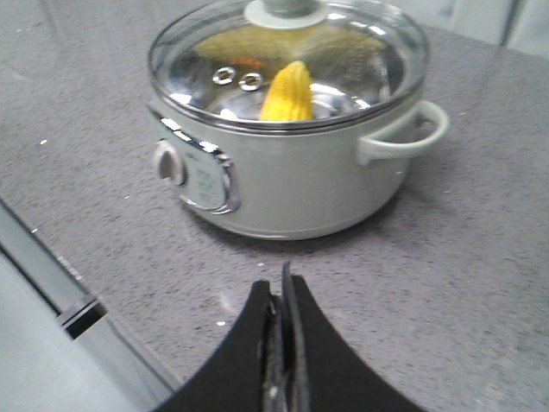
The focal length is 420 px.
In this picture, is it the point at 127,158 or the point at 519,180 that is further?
the point at 127,158

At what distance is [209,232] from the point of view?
412 mm

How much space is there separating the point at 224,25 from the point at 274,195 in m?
0.210

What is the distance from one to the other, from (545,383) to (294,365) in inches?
12.02

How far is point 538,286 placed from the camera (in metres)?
0.358

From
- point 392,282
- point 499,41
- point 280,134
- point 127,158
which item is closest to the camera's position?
point 280,134

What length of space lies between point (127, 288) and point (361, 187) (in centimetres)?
21.7

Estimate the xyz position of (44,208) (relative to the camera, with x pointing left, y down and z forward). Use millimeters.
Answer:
(239, 3, 443)

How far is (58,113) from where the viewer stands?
0.566m

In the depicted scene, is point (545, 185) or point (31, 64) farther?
point (31, 64)

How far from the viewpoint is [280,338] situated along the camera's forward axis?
97 mm

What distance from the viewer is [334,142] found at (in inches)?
11.77

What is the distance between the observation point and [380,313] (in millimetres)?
347

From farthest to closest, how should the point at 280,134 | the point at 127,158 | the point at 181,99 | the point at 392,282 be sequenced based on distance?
the point at 127,158 > the point at 392,282 > the point at 181,99 > the point at 280,134

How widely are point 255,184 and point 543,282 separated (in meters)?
0.254

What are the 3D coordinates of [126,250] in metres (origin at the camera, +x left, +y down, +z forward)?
(0.139, 0.042, 0.401)

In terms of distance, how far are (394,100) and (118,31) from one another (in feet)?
1.955

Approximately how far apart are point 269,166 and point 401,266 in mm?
157

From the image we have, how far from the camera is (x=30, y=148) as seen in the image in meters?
0.515

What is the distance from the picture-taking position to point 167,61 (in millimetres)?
379

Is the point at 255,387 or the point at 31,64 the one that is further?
the point at 31,64

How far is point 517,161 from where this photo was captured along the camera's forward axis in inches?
18.35

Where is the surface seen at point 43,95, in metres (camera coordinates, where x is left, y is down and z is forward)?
(0.325, -0.156, 0.599)
